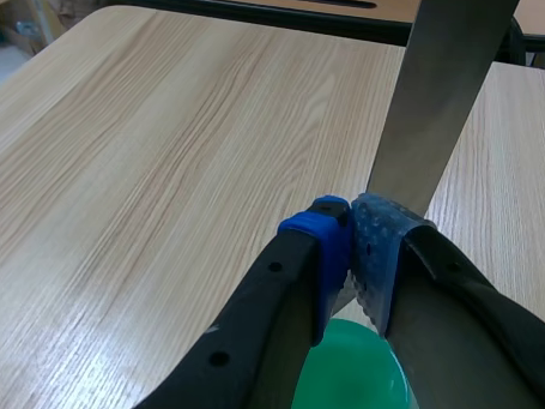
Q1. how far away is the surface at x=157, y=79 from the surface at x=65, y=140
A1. Taking depth into account, the surface at x=65, y=140 and the surface at x=157, y=79 are 11.8 centimetres apart.

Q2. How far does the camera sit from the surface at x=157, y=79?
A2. From the viewpoint of this photo, the surface at x=157, y=79 is 49.7 centimetres away.

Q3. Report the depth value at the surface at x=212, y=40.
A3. The camera sees the surface at x=212, y=40 at a depth of 55.4 centimetres.

